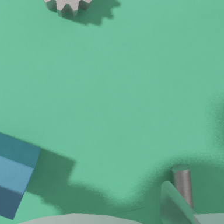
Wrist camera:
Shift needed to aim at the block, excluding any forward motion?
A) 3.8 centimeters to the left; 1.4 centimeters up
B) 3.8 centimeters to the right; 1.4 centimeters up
A

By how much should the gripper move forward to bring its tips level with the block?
0.6 centimeters

